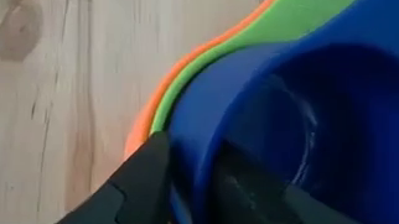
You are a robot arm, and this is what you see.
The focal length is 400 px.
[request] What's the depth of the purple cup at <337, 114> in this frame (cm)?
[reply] approx. 13.3 cm
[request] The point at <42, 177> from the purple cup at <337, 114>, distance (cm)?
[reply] approx. 11.0 cm
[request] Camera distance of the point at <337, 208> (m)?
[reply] approx. 0.129 m
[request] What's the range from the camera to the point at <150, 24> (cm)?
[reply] approx. 17.9 cm
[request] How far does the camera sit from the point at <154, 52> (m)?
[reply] approx. 0.177 m
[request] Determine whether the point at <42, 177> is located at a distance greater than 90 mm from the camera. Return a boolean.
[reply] true
